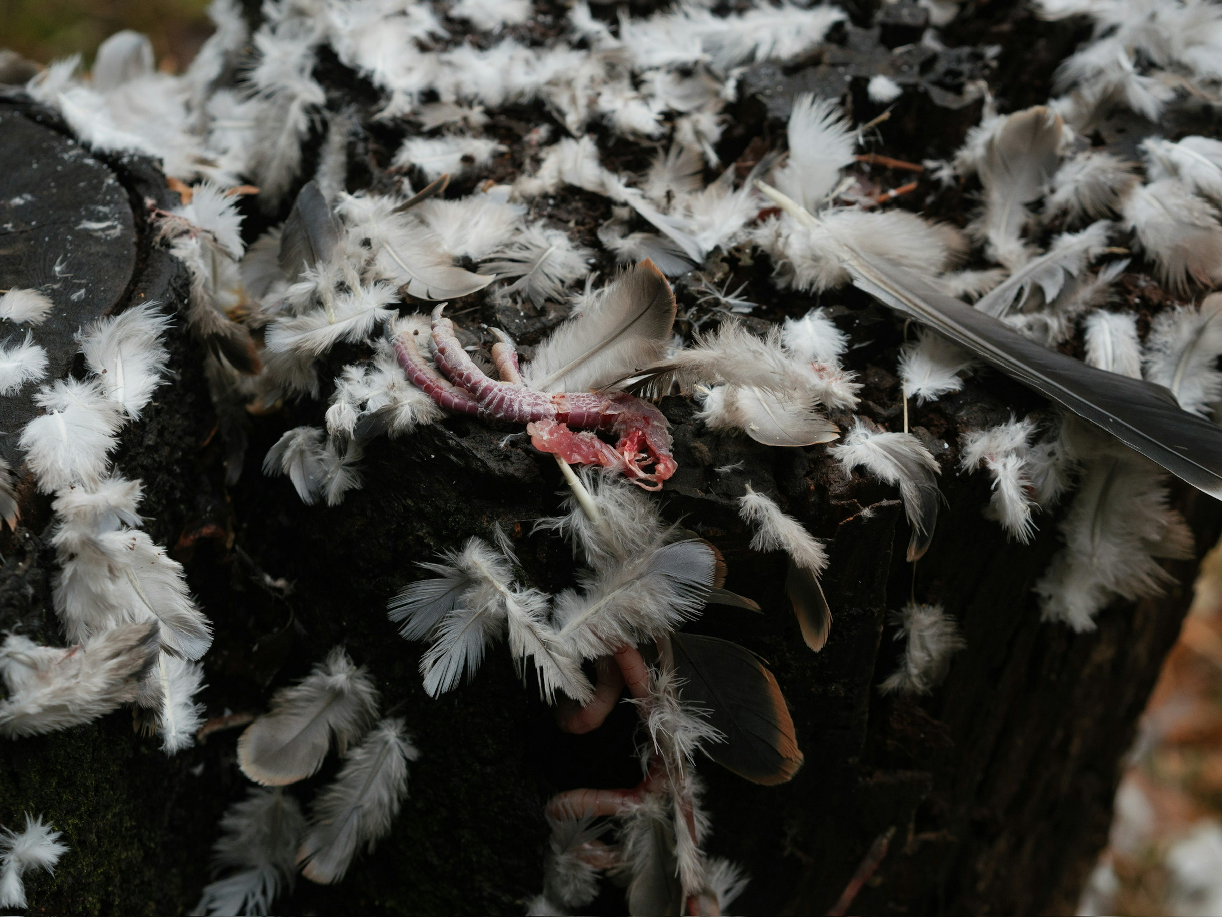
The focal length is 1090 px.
Q: Do you know how wide the feather with dark tip @ [738, 708] is? Reply in plain English.
A: For the feather with dark tip @ [738, 708], the width is 1.9 cm.
Q: The pink bird leg @ [544, 408] — how long is it? Reply in plain English.
A: Along its longest axis, the pink bird leg @ [544, 408] measures 6.0 cm.
